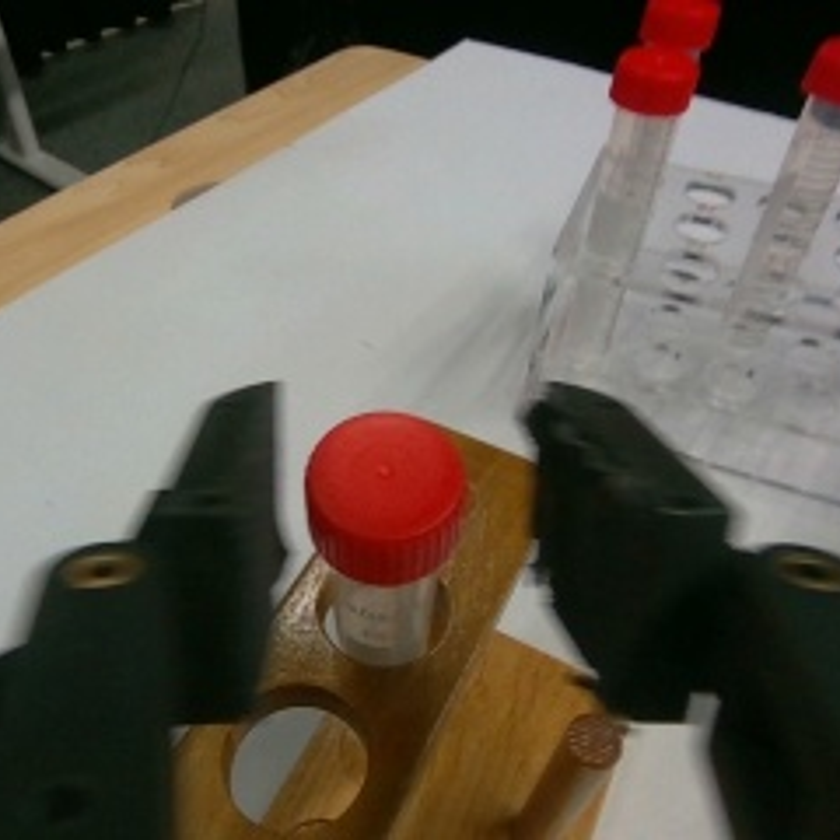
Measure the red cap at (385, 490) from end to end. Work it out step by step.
Real size ≈ 2.2 cm
Edges: (385, 414), (385, 586)
Apparent size = 586 − 414 = 172 px
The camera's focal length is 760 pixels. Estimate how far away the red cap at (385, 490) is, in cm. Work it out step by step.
Distance = focal length × real size / apparent size = 760 × 2.2 / 172 = 9.7 cm
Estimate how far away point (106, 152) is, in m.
1.742
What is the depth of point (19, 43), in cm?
202.5
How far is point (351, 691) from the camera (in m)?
0.123
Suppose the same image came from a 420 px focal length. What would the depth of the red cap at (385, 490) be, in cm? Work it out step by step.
Distance = focal length × real size / apparent size = 420 × 2.2 / 172 = 5.4 cm
